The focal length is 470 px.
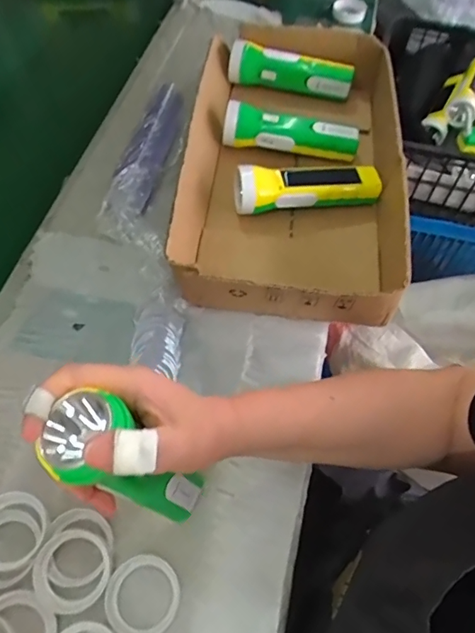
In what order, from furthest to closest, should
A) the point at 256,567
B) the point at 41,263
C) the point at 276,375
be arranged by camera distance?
1. the point at 41,263
2. the point at 276,375
3. the point at 256,567

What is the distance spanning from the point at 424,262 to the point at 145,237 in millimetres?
667

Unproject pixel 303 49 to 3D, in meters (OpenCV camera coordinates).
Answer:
(0.094, -0.377, 0.668)

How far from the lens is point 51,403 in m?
0.268

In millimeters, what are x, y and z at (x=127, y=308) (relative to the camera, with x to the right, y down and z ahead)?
(-111, -8, 480)

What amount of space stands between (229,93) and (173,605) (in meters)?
0.607

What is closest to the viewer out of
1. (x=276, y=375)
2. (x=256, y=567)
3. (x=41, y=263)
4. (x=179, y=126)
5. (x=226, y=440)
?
(x=226, y=440)

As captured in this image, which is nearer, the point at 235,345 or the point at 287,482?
the point at 287,482

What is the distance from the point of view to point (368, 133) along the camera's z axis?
63.4 cm

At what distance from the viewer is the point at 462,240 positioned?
2.765 ft

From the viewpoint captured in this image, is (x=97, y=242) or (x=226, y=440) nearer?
(x=226, y=440)

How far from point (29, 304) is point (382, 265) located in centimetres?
36.7

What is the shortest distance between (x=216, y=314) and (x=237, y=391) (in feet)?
0.284

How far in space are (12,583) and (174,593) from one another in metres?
0.118

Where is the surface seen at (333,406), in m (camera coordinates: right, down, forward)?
(0.070, 0.066, 0.347)

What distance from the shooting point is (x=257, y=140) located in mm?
591

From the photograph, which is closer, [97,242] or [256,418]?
[256,418]

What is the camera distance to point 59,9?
33.89 inches

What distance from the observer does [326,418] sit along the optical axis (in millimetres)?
339

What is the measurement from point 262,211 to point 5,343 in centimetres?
30.5

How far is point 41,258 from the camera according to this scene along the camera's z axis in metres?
0.516

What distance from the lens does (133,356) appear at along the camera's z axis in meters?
0.448

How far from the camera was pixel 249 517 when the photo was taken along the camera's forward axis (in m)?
0.386
